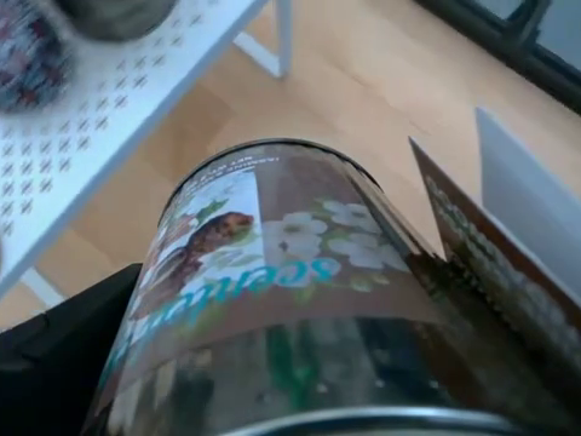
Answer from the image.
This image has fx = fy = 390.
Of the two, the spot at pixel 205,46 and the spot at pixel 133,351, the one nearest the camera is the spot at pixel 133,351.
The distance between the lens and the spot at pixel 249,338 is 5.1 centimetres.
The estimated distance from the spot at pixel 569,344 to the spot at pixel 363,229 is 3.4 centimetres.
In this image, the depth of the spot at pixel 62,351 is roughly 6.0 centimetres.
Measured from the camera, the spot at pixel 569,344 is 5.6 centimetres away.
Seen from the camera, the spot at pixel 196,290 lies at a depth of 6.2 centimetres.
